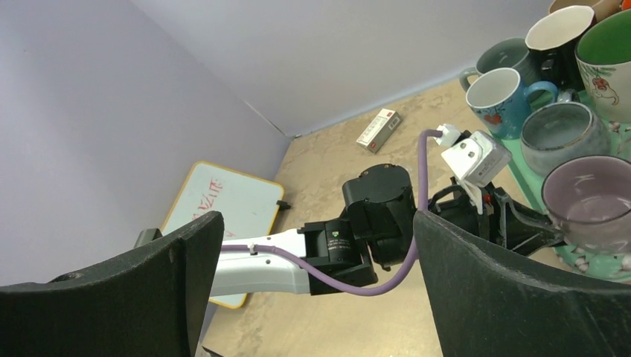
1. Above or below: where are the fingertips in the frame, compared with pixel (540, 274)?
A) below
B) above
B) above
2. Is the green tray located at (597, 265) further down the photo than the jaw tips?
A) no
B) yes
B) yes
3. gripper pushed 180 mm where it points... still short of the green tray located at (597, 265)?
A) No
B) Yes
A) No
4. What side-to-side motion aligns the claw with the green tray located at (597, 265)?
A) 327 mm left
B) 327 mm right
B) 327 mm right
